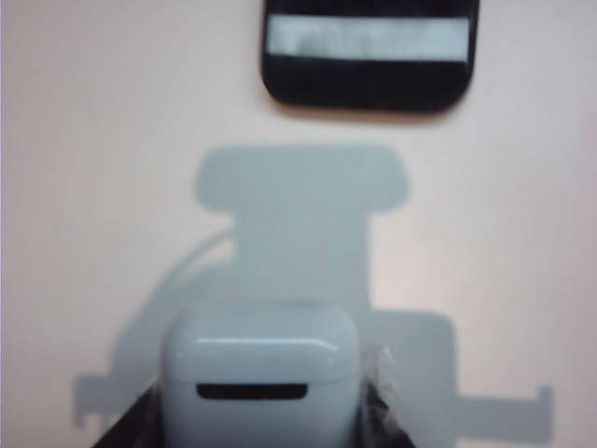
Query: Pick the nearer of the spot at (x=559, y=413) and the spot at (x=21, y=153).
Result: the spot at (x=559, y=413)
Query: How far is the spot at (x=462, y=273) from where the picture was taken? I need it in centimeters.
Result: 16.1 centimeters
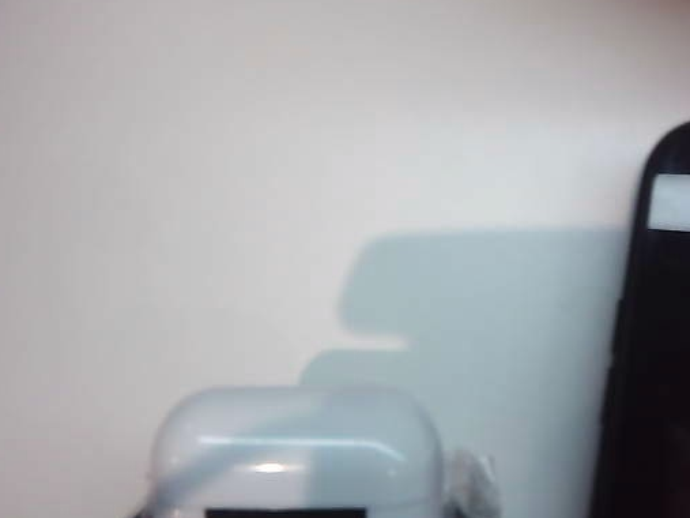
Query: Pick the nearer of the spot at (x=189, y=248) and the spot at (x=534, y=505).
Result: the spot at (x=534, y=505)
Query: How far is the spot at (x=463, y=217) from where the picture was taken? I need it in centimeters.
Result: 15.6 centimeters
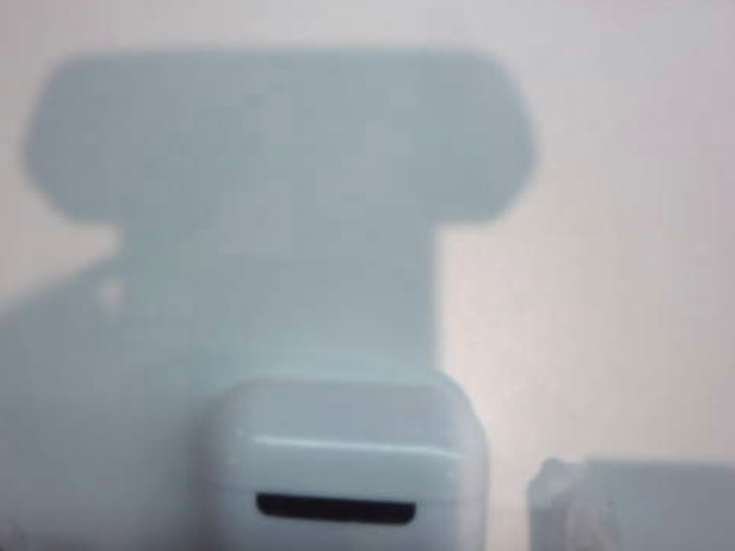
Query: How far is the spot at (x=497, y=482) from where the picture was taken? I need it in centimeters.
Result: 11.8 centimeters
